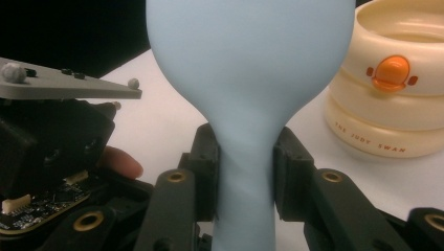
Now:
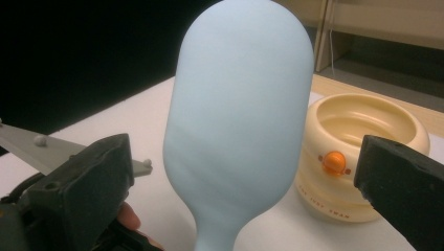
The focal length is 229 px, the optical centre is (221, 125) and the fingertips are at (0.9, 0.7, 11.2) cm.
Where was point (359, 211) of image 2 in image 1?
[421, 140]
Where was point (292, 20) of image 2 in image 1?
out of view
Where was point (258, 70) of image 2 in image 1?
out of view
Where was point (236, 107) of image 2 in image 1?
out of view
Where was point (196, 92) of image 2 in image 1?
out of view
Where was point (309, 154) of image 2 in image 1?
[349, 74]
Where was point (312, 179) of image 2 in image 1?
[353, 109]
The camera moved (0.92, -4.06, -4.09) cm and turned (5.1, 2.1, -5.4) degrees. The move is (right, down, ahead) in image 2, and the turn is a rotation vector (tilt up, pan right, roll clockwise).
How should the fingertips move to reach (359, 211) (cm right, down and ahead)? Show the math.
In image 1: (421, 140)
Lens distortion: small
With the camera's turn undone = (421, 140) rotated by (-5.1, -2.1, 5.4) degrees = (406, 178)
Disparity in x = 406 - 359 = 47 px
Pixels from centre = 406 - 221 = 185 px
Depth = (focal length · move right - pixels from centre · move ahead) / disparity = (229 · 0.92 - 185 · (-4.09)) / 47 = (210.68 - (-756.65)) / 47 = 967.33 / 47 = 20.6 cm
Right of the camera ≈ 12.6 cm
Down from the camera ≈ 7.9 cm
Offset = (right, down, depth) - fingertips = (12.6, 7.9, 20.6) - (0.9, 0.7, 11.2) = (11.7, 7.2, 9.4) cm
Between the fingers? no
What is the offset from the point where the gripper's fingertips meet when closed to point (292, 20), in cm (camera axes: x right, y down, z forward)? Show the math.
In image 1: out of view, so can't triangulate
Depth by eye ≈ 10.7 cm
Right of the camera = (x - centre x) · depth / focal length = (292 - 221) · 10.7 / 229 = 3.3 cm
Down from the camera = (y - centre y) · depth / focal length = (20 - 125) · 10.7 / 229 = -4.9 cm
Offset = (right, down, depth) - fingertips = (3.3, -4.9, 10.7) - (0.9, 0.7, 11.2) = (2.4, -5.6, -0.5) cm
Between the fingers? no
